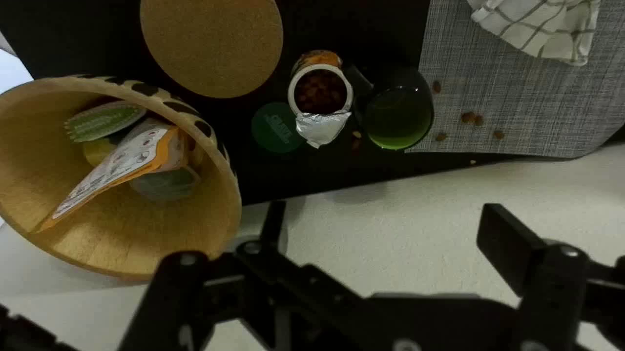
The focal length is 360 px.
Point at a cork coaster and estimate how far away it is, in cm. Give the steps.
Pixel: (213, 39)
Edges: (149, 48), (281, 48)
Span in pixels = 281 - 149 = 132 px
Physical span ≈ 17.8 cm
Distance from the camera = focal length × physical span / span in pixels = 360 × 17.8 / 132 = 48.5 cm
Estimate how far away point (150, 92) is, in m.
0.390
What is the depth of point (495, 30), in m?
0.434
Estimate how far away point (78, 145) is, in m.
0.506
